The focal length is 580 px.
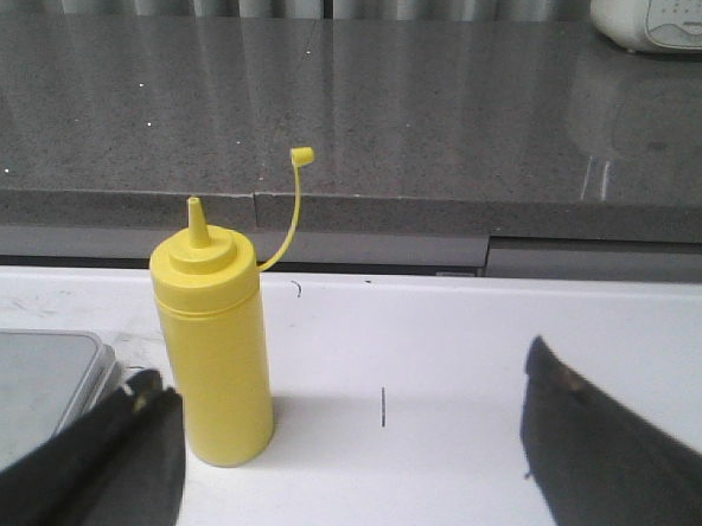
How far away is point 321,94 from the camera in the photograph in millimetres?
734

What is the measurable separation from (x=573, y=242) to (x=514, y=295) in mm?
76

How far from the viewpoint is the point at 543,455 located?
10.6 cm

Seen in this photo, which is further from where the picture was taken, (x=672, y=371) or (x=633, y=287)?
(x=633, y=287)

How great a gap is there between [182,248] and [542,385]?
10.23 inches

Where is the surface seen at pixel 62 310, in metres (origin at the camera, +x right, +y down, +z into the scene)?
(-0.268, 0.044, 0.541)

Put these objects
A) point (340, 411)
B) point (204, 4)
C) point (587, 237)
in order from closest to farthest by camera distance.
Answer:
1. point (340, 411)
2. point (587, 237)
3. point (204, 4)

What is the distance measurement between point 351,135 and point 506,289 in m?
0.233

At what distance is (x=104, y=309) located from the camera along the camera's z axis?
1.778ft

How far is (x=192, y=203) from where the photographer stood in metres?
0.320

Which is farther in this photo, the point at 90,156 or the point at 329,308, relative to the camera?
the point at 90,156

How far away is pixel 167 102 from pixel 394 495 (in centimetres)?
53.0

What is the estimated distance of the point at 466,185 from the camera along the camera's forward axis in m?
0.553

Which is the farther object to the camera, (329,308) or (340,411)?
(329,308)

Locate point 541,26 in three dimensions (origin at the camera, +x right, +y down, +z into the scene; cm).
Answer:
(32.2, -40.1, 99.3)

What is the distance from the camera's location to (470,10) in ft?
3.290

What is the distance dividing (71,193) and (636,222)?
20.29 inches

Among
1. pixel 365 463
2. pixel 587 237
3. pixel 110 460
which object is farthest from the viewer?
pixel 587 237

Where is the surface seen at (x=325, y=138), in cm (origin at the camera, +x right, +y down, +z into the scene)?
(-2.8, -13.6, 63.2)

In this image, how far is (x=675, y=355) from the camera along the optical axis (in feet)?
1.669

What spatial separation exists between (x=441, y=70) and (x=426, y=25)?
22.8 cm

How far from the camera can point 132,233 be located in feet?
1.857

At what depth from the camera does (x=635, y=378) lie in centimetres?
48.7
